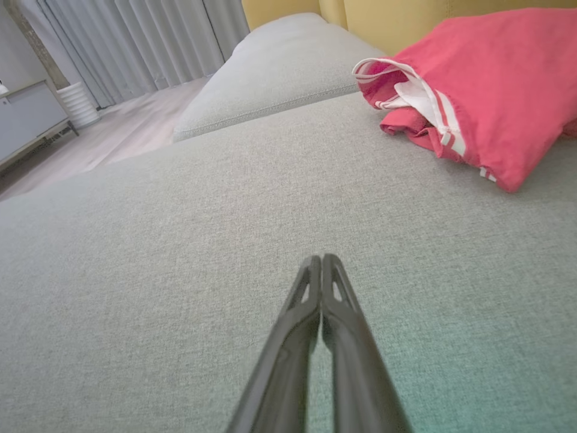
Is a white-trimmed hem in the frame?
Yes
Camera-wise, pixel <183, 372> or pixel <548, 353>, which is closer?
Pixel <548, 353>
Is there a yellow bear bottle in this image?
No
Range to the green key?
Can't see any green key
